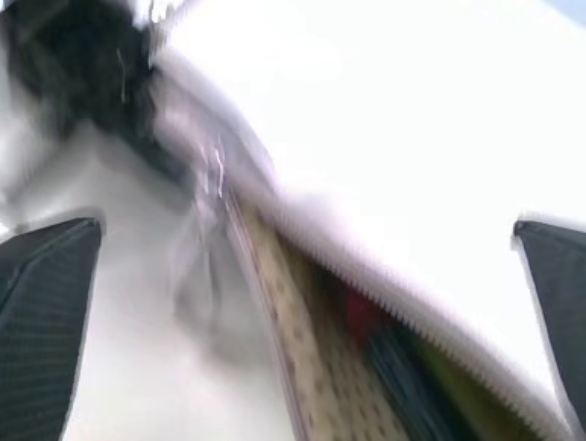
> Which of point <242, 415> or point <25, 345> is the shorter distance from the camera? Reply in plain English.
Measured from the camera, the closer of point <242, 415> and point <25, 345> is point <25, 345>.
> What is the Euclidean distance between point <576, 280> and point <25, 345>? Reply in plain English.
The straight-line distance between point <576, 280> and point <25, 345> is 7.2 cm.
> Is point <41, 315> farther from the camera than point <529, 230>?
nope
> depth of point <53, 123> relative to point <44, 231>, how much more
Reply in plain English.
Point <53, 123> is farther from the camera than point <44, 231> by 14.5 cm.
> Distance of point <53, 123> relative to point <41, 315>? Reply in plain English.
The Euclidean distance from point <41, 315> to point <53, 123> measures 17.6 cm.
